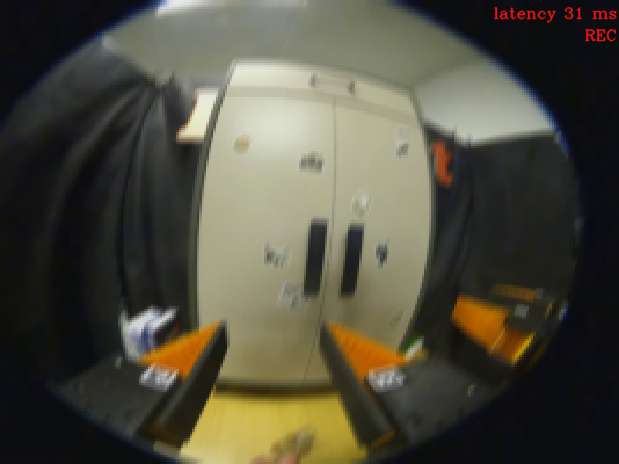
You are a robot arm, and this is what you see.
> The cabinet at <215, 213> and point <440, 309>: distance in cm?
123.9
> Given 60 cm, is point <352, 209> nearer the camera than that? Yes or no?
Yes
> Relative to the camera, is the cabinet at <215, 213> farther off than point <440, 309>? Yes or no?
No
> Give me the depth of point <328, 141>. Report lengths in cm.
34.8
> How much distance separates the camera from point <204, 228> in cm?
30.6
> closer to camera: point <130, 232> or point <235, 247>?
point <235, 247>
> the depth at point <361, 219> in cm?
36.6
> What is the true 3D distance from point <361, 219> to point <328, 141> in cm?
17.0
